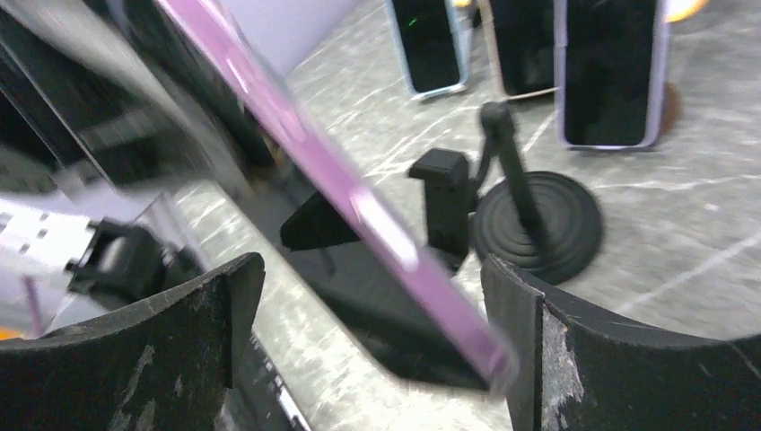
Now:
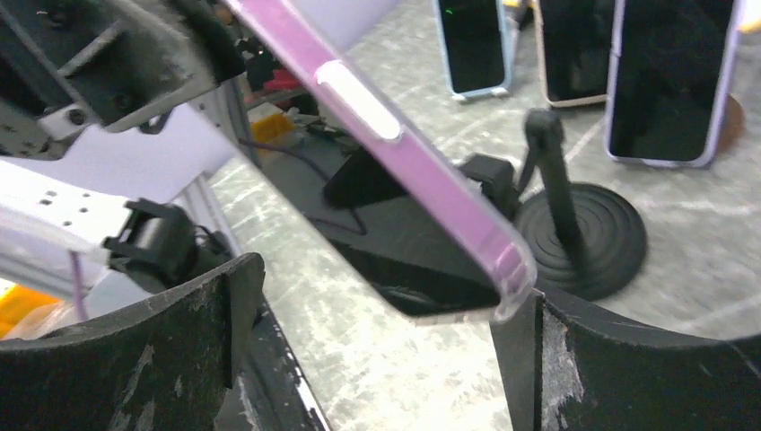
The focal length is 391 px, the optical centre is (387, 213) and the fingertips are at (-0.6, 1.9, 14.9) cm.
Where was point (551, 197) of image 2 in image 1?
[511, 188]
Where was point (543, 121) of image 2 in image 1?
[495, 114]
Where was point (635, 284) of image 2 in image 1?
[595, 263]
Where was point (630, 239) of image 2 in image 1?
[587, 221]
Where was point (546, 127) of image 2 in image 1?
[499, 120]
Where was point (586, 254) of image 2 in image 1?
[549, 239]
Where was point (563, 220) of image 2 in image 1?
[524, 209]
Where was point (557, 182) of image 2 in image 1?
[516, 173]
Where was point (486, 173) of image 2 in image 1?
[442, 165]
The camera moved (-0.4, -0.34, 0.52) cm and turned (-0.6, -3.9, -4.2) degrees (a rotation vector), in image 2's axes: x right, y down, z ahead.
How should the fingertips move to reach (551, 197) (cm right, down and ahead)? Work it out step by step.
Match in image 1: (511, 188)
Lens distortion: small
Corrected for the turn = (511, 188) rotated by (0.6, 3.9, 4.2) degrees = (543, 194)
Shift in x = 543 - 551 = -8 px, too small to triangulate
Depth by eye ~ 27.8 cm
Right of the camera = (x - centre x) * depth / focal length = (551 - 387) * 27.8 / 391 = 11.7 cm
Down from the camera = (y - centre y) * depth / focal length = (197 - 213) * 27.8 / 391 = -1.1 cm
Offset = (right, down, depth) - fingertips = (11.7, -1.1, 27.8) - (-0.6, 1.9, 14.9) = (12.3, -3.0, 12.9) cm
Is that point where the fingertips would close? no
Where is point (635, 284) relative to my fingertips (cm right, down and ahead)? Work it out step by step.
Match in image 1: (595, 263)
Lens distortion: small
Corrected for the turn = (595, 263) rotated by (0.6, 3.9, 4.2) degrees = (626, 277)
Shift in x = 626 - 635 = -9 px, too small to triangulate
Depth by eye ~ 29.6 cm
Right of the camera ~ 19.0 cm
Down from the camera ~ 5.4 cm
Offset = (right, down, depth) - fingertips = (19.0, 5.4, 29.6) - (-0.6, 1.9, 14.9) = (19.6, 3.5, 14.7) cm
Is that point where the fingertips would close? no
